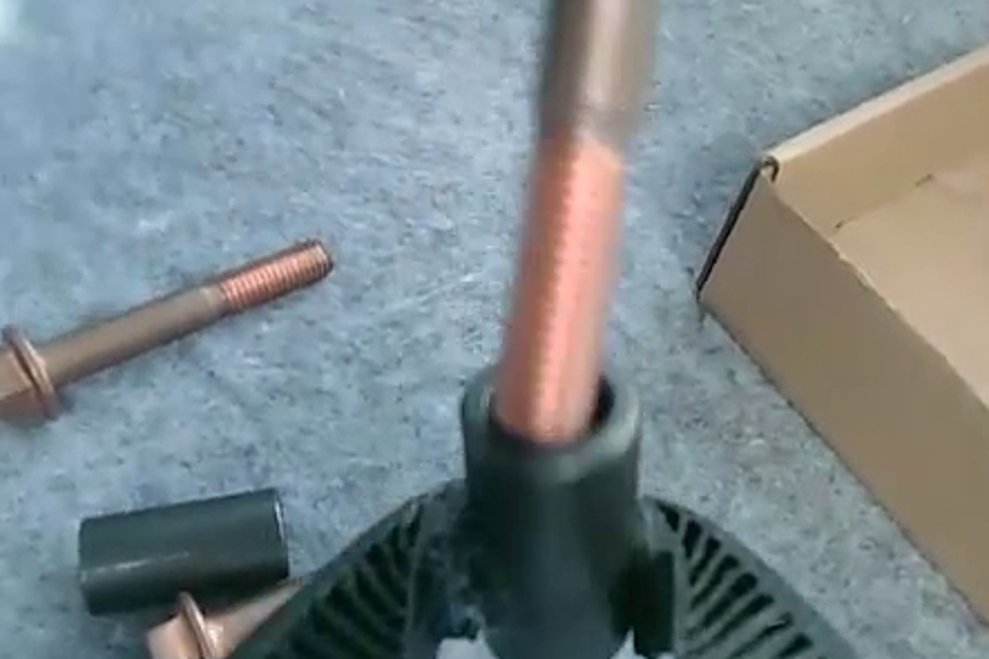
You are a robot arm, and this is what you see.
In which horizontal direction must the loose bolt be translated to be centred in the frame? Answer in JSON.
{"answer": "right"}
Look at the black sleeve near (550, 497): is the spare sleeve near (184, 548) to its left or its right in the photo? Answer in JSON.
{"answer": "left"}
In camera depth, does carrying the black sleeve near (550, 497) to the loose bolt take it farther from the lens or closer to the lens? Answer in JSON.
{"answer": "farther"}
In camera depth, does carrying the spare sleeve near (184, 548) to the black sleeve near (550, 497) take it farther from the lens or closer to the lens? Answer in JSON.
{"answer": "closer"}
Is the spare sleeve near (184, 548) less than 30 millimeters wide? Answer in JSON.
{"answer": true}
